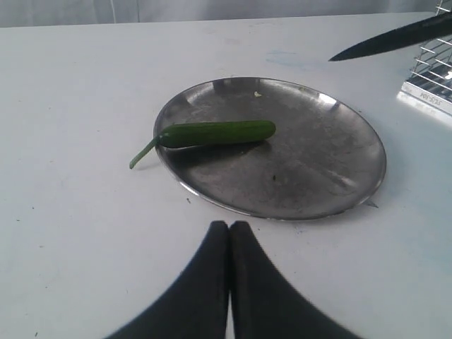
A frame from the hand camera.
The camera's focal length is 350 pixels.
Input: Give the vector from the gripper fingertips to the green vegetable in cm, in the camera frame with x right, y down, z forward.
Output: (-4.4, -4.9, 21.8)
